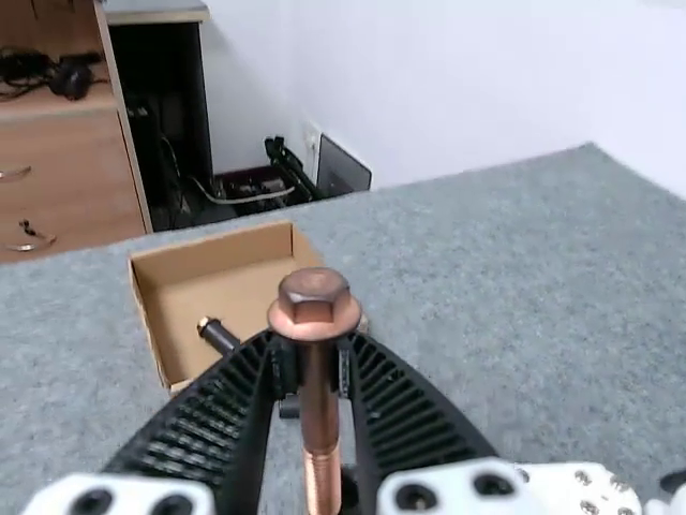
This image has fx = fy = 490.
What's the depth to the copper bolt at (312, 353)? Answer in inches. 4.8 in
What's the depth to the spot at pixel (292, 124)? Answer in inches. 66.6 in
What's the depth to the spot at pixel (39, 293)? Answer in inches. 19.7 in
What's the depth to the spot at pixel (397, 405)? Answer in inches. 3.8 in
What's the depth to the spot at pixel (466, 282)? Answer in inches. 19.0 in
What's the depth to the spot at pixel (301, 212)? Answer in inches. 23.6 in
